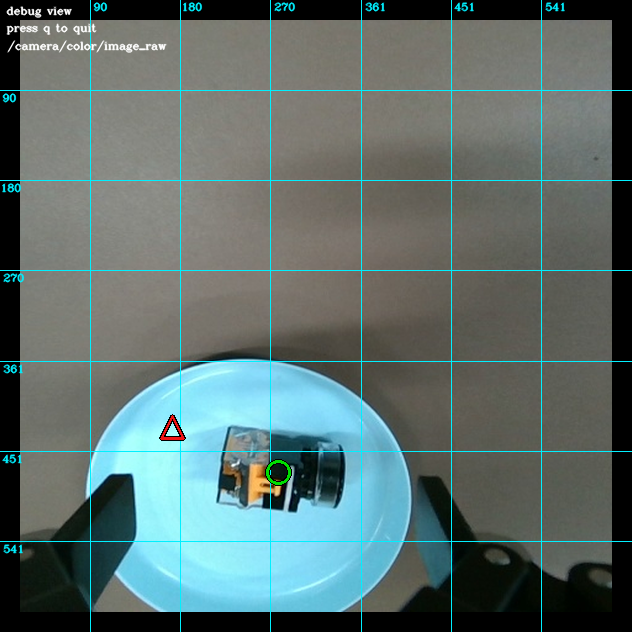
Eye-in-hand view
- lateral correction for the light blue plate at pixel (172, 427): Left by 66 mm
